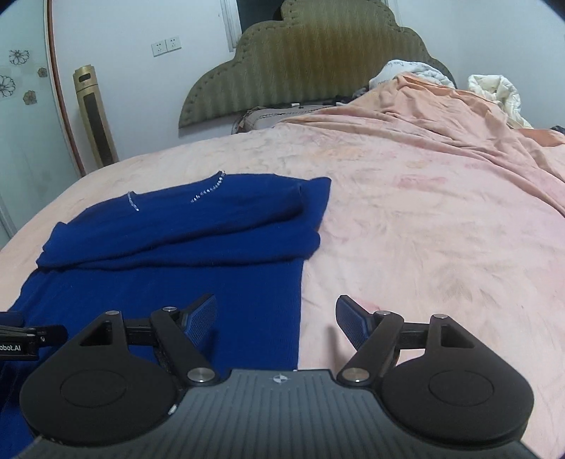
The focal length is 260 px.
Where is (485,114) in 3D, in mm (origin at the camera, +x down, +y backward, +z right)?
(-314, -465, 530)

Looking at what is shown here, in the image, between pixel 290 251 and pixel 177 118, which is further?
pixel 177 118

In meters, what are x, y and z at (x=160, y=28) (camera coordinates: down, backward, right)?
(-1.217, -1.046, -0.702)

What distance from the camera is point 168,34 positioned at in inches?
42.81

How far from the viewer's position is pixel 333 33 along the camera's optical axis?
1.249 meters

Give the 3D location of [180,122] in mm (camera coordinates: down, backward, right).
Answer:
(-668, -1362, -588)

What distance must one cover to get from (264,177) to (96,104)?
49.39 inches

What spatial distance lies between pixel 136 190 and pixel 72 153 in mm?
1323

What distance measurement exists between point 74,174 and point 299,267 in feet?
5.603

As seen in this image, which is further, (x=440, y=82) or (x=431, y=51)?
(x=431, y=51)

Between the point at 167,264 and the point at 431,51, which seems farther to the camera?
the point at 431,51

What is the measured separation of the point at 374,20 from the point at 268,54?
2.622 ft

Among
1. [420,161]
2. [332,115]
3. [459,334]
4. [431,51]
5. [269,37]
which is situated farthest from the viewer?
[431,51]

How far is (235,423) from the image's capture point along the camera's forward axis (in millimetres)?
41

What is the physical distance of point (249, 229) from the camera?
0.943 ft

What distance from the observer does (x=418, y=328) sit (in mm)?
87

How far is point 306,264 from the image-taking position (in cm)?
23.7

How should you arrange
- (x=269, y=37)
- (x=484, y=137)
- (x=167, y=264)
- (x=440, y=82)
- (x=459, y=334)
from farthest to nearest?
(x=269, y=37) > (x=440, y=82) > (x=484, y=137) > (x=167, y=264) > (x=459, y=334)

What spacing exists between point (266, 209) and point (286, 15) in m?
1.530

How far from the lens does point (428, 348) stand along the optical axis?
0.067m

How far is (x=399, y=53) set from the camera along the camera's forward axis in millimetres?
1379

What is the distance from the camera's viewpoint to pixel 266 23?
1.156 metres

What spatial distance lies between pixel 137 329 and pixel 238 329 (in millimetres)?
105
